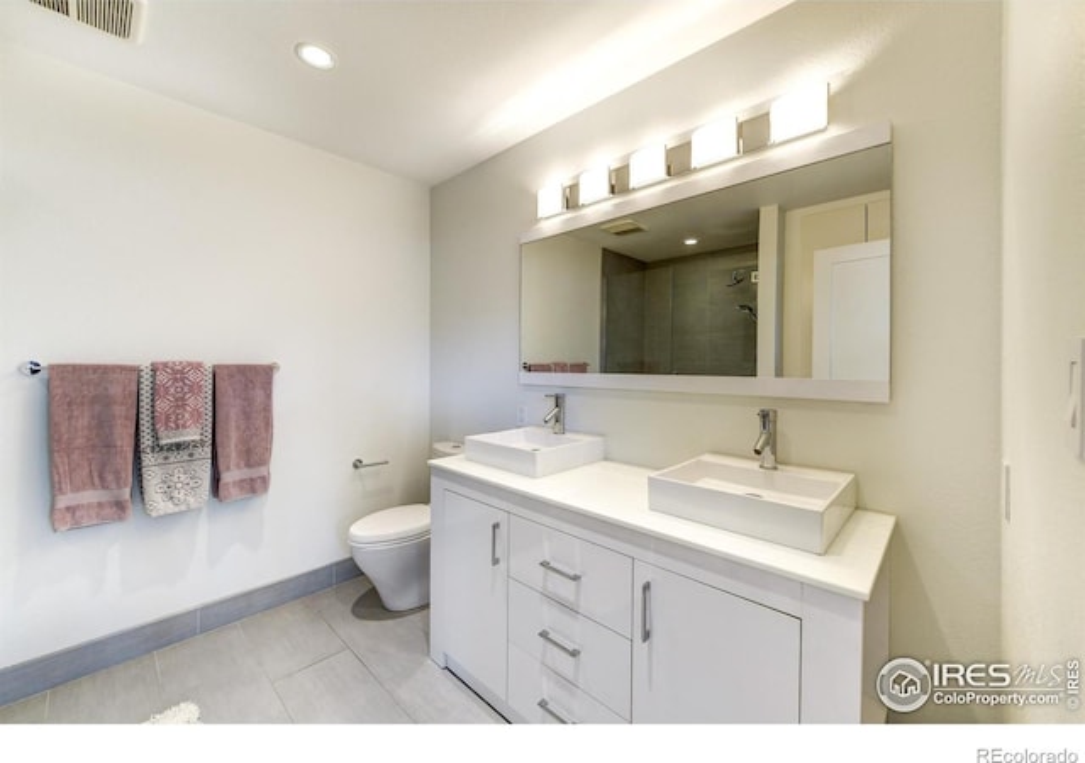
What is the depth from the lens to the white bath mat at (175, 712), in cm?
151.8
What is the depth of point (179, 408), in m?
1.838
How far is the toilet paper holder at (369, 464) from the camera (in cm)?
253.1
